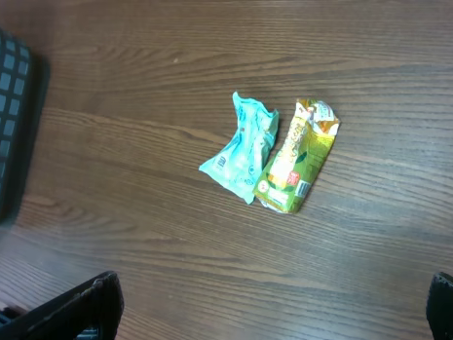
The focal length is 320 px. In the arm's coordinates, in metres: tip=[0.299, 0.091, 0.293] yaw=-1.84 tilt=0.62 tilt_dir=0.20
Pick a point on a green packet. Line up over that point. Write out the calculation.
Green packet: at (287, 178)
Going straight down, the gripper lands at: (351, 230)
Error right in the image ≈ -0.067 m
Error up in the image ≈ 0.060 m
Image right, in the arm's axes = (cos(yaw), sin(yaw)) = (cos(-1.84), sin(-1.84)) = (-0.266, -0.964)
Image up, in the arm's axes = (-sin(yaw), cos(yaw)) = (0.964, -0.266)
Move = error right × image right + error up × image up = -0.067 × (-0.266, -0.964) + 0.060 × (0.964, -0.266) = (0.076, 0.049) m
Goal = tip + move = (0.299, 0.091) + (0.076, 0.049) = (0.375, 0.140) m
Length of the move = √(0.076² + 0.049²) = 0.090 m
Lined up before moving (within 0.02 m)? 0.090 ≥ 0.02, so no
